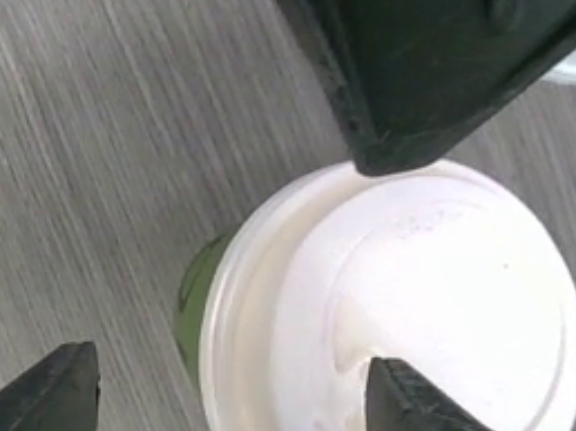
Point <501, 340> is it farther from camera than point <548, 137>? Reply YES or NO. Answer: NO
Are the camera and point <572, 94> separated by more than 69 centimeters? Reply YES or NO. Answer: NO
Can you see whether point <161, 313> or point <559, 79> is farther from the camera? Answer in a sentence. Answer: I think point <559, 79>.
Estimate how far from the lens point <150, 1> is. (in cm) Tell me briefly. Answer: 28.7 centimeters or so.
